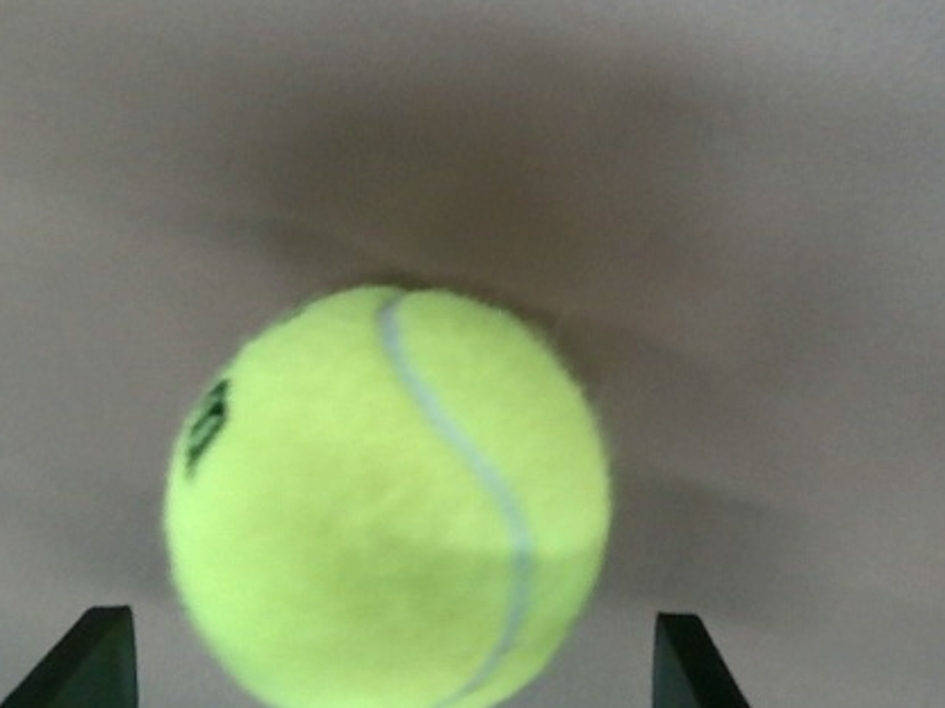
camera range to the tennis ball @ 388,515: 11.7 cm
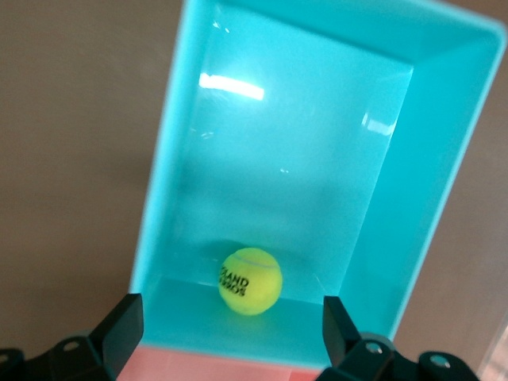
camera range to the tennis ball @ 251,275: 31.0 cm
